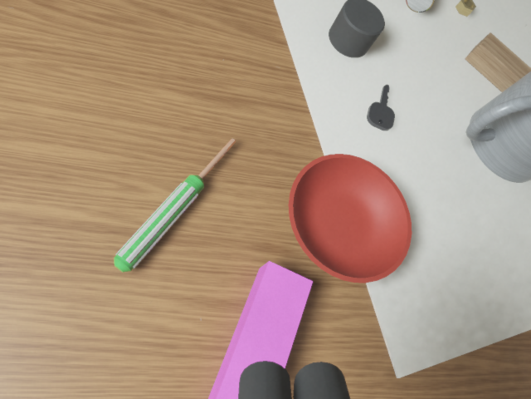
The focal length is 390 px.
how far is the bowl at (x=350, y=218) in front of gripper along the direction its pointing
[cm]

roughly 17.6 centimetres

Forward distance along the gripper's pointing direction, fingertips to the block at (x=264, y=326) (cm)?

roughly 10.4 centimetres

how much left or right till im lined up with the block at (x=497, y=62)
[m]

0.209 metres to the right

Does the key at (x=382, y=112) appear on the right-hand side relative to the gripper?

yes

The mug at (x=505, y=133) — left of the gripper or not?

no

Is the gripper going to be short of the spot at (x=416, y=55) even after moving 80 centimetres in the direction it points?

no

